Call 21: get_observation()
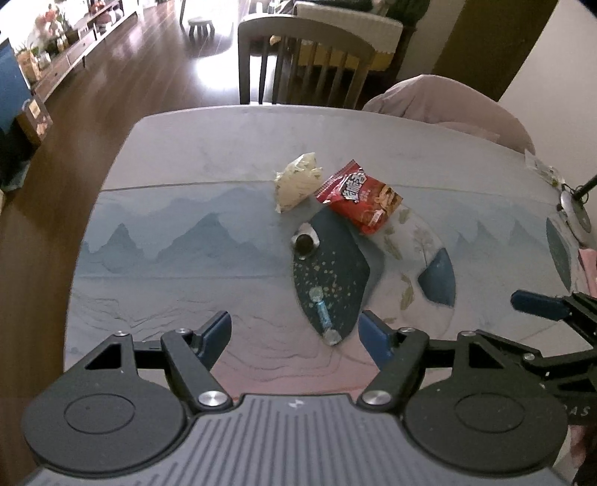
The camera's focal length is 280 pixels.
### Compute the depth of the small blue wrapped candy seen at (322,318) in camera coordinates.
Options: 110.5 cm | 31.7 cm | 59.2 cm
31.7 cm

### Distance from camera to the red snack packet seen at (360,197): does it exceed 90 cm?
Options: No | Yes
No

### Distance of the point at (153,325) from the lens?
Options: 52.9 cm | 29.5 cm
29.5 cm

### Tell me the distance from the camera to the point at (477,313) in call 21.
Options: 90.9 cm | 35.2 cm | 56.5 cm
35.2 cm

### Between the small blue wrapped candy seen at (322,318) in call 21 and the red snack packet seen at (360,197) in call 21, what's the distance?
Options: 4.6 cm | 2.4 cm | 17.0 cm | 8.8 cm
17.0 cm

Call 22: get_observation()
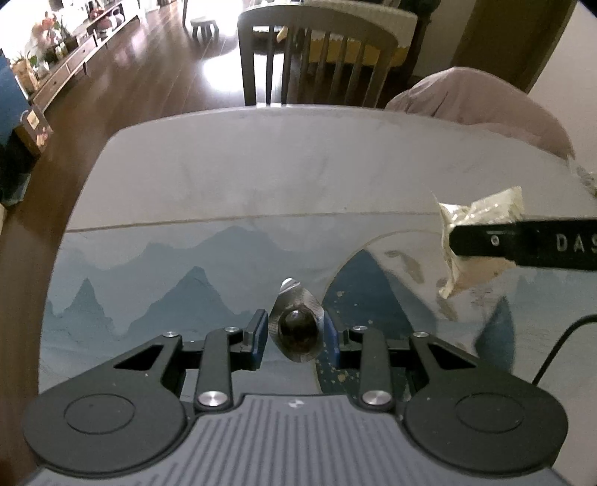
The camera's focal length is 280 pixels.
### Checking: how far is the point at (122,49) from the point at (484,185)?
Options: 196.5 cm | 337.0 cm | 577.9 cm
337.0 cm

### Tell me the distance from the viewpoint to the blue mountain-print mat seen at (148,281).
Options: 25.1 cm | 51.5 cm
25.1 cm

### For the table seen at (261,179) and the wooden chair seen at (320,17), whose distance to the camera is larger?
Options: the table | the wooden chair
the wooden chair

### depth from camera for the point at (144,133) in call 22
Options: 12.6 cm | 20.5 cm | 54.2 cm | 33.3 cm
33.3 cm

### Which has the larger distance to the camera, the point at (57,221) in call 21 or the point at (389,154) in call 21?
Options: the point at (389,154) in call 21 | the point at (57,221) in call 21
the point at (57,221) in call 21

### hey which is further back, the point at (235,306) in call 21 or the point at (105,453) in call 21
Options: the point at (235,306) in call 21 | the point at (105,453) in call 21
the point at (235,306) in call 21

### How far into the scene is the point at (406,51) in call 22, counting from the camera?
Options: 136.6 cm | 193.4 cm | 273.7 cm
136.6 cm

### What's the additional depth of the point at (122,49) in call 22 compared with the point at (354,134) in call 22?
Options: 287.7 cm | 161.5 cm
161.5 cm

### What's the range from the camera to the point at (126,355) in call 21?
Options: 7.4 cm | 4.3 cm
7.4 cm

